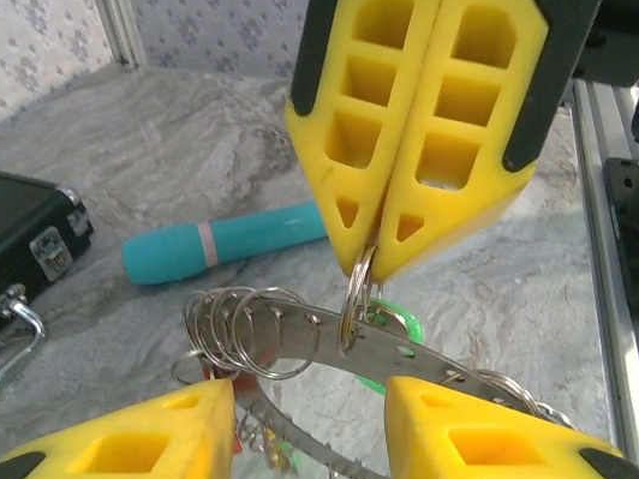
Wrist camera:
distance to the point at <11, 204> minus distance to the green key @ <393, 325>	25.0 cm
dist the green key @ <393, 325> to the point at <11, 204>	37.0 cm
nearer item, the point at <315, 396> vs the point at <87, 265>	the point at <315, 396>
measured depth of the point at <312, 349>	11.8 cm
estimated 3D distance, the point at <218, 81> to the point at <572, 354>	57.9 cm
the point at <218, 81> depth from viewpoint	68.9 cm
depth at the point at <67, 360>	33.3 cm
